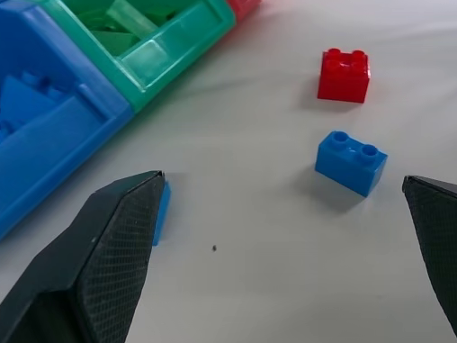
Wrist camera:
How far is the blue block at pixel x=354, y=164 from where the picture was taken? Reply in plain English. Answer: I'd say 18.3cm.
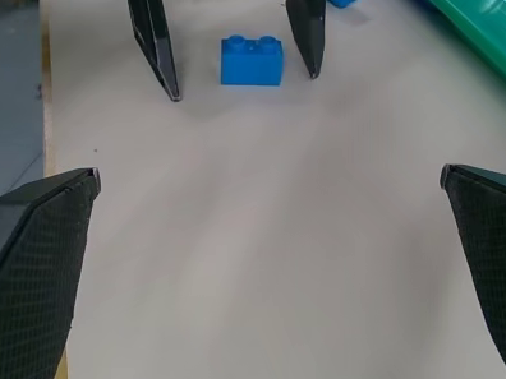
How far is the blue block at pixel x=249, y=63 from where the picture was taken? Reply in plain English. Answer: I'd say 25.6cm.
